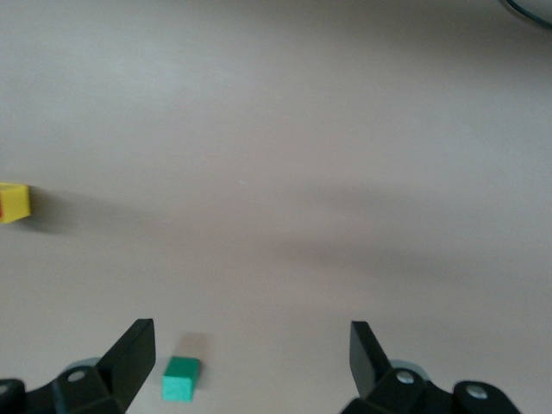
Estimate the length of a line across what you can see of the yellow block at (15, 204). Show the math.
Real size ≈ 5.4 cm
Edge pixels: (15, 184), (15, 220)
Size in pixels = 220 - 184 = 36 px
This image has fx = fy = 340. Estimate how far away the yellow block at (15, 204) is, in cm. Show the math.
Depth = focal length × real size / size in pixels = 340 × 5.4 / 36 = 51.0 cm
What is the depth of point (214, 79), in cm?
47.8
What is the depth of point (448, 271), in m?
0.555
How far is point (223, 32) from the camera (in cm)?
46.3
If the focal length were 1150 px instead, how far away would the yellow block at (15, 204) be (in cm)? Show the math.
Depth = focal length × real size / size in pixels = 1150 × 5.4 / 36 = 172.5 cm
